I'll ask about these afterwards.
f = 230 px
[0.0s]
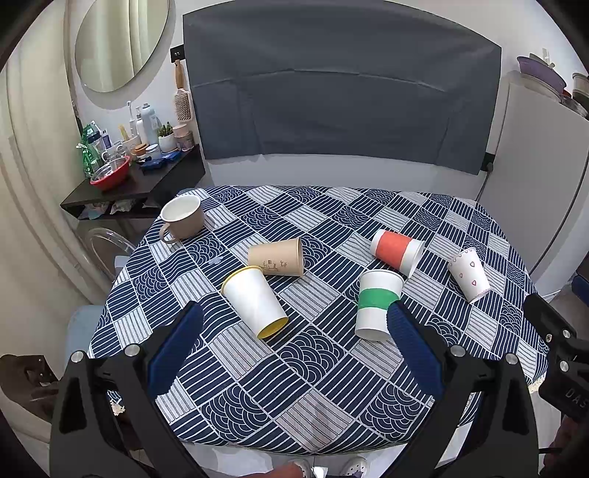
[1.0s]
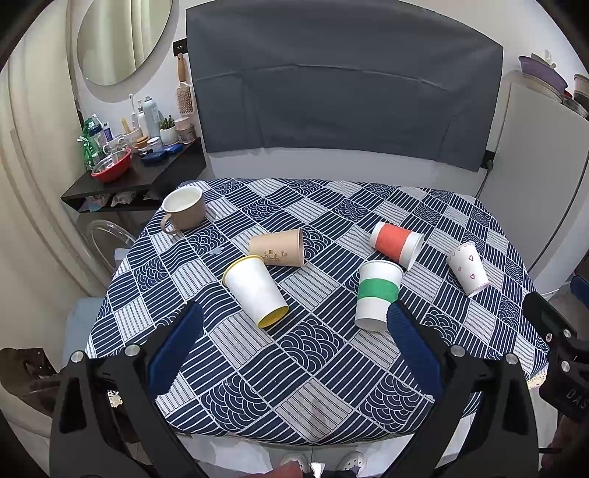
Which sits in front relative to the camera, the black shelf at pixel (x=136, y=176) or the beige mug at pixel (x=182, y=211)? The beige mug.
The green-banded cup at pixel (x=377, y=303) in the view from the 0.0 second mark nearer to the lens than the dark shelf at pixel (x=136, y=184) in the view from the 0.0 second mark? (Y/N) Y.
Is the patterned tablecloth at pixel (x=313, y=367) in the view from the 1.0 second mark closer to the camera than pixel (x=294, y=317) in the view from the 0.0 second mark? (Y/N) Y.
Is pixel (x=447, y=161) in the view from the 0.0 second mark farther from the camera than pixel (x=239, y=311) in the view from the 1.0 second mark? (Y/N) Y.
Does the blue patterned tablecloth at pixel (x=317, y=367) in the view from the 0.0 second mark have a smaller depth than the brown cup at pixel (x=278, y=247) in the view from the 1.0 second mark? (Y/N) Y.
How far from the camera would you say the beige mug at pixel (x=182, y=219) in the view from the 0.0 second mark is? Approx. 42.6 centimeters.
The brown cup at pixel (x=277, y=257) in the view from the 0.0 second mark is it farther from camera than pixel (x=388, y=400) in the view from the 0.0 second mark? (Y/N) Y.
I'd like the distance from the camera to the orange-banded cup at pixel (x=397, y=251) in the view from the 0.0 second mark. Approx. 36.4 centimeters.
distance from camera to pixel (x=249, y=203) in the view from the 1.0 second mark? Approx. 54.6 centimeters.
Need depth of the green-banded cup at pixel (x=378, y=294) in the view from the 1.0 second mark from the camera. Approx. 29.0 centimeters.
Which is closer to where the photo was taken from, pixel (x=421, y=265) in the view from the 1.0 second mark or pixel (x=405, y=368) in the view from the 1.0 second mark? Pixel (x=405, y=368) in the view from the 1.0 second mark.
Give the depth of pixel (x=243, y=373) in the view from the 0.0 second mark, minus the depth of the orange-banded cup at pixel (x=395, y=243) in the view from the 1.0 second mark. -9.9 centimeters.
